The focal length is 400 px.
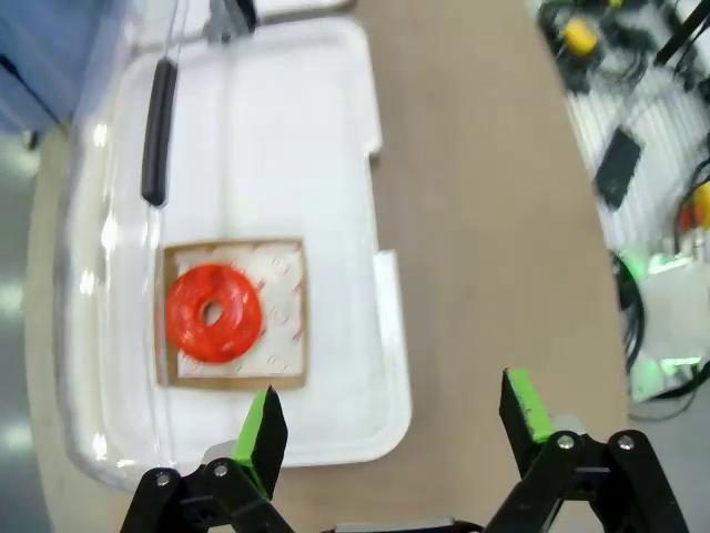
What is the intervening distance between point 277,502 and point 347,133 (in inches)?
14.71

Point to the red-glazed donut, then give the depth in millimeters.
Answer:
(213, 314), 344 millimeters

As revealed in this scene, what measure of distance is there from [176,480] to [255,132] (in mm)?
374

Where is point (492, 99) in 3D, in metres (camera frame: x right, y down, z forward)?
(0.157, -0.197, 0.411)

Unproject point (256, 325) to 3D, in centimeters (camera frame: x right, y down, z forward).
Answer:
(-8.5, 4.7, 34.4)

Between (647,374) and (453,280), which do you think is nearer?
(453,280)

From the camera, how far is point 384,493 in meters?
0.34

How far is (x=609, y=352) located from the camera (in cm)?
36.3

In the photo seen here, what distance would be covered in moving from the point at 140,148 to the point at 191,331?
22.8cm

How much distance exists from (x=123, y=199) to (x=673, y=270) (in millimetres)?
708

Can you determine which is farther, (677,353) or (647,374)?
(647,374)

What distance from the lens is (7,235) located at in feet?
1.38

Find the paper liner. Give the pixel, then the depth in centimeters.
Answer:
[272,305], 36.2 centimeters

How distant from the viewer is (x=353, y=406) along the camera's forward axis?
351mm

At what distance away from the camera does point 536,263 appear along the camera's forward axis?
381 mm

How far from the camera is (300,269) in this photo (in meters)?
0.37

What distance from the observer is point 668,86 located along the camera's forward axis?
0.58 meters

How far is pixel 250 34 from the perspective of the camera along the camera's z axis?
1.289ft

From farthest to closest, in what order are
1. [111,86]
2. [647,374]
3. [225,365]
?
1. [647,374]
2. [111,86]
3. [225,365]
